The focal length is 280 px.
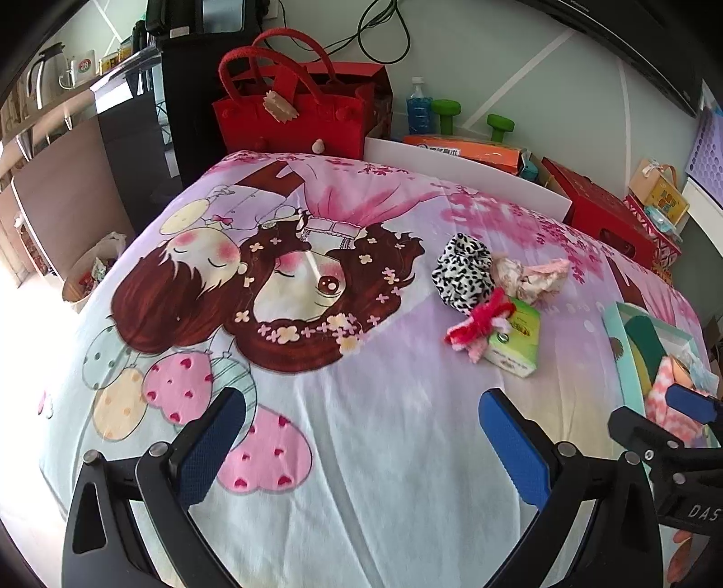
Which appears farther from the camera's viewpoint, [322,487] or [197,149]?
[197,149]

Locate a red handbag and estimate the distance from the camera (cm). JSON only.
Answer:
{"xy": [294, 113], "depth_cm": 37.5}

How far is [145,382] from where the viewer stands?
162 mm

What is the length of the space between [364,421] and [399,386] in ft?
0.117

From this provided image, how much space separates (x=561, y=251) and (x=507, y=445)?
0.372 meters

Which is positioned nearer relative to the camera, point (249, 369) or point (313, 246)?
point (249, 369)

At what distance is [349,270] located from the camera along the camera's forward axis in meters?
0.253

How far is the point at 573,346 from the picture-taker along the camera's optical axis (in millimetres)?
222

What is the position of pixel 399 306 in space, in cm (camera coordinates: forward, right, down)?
(23.2, 3.3, -0.4)

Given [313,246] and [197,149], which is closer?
[313,246]

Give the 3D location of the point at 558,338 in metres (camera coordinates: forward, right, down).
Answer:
(0.226, 0.199, 0.028)

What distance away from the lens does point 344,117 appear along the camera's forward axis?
0.361 meters

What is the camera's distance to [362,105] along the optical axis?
1.137 ft

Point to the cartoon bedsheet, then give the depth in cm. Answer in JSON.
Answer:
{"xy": [316, 407], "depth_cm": 17.5}

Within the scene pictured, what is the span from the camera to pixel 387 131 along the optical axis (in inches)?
22.94

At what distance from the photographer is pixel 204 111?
37.4cm

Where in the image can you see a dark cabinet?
(136, 149)

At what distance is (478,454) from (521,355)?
0.266 ft

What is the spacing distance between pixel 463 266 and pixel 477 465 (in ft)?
0.477

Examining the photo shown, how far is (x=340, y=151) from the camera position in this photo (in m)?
0.439
